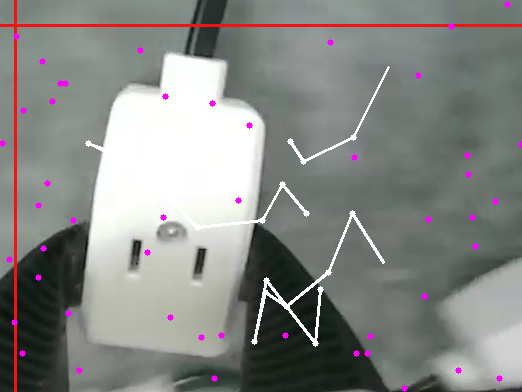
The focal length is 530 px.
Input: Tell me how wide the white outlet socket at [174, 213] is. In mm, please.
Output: roughly 32 millimetres
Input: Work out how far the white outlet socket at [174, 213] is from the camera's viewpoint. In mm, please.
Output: roughly 104 millimetres
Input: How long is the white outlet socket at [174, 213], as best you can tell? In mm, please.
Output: roughly 58 millimetres
